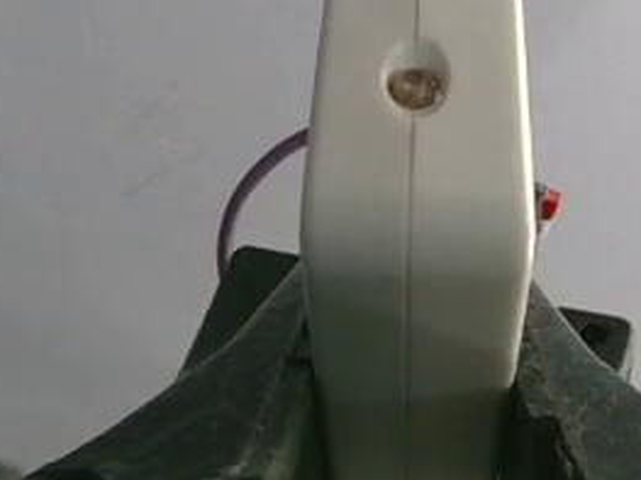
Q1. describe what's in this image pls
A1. A close-up of a long off-white object with a center seam and a small recessed round detail, held between dark gripper fingers, with a purple cable, dark parts and a bit of red behind it against a pale grey background.

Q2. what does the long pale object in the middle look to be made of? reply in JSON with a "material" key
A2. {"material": "plastic"}

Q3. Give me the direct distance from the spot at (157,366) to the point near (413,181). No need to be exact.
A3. That's roughly 29 in.

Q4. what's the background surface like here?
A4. It's a plain, light grey surface with a few faint marks.

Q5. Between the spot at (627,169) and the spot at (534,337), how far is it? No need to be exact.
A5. Close to 27 in.

